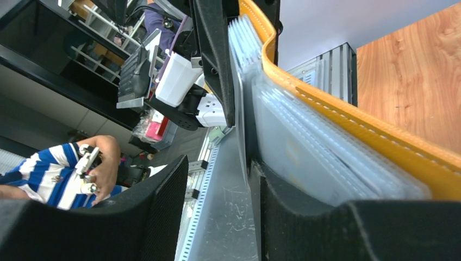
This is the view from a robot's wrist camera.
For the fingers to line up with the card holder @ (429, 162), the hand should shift 2.4in to the right.
